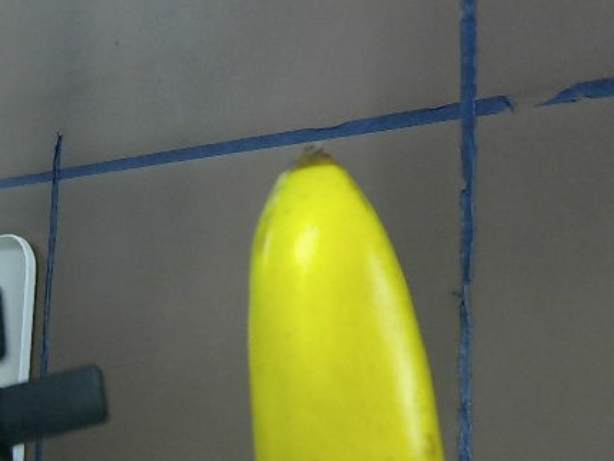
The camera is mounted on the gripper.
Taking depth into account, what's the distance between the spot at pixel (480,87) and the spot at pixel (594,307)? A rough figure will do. 143 millimeters
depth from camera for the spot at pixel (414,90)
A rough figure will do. 420 millimeters
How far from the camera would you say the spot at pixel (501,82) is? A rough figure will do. 389 millimeters
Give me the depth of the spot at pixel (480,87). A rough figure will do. 396 millimeters
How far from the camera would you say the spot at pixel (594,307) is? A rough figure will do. 345 millimeters
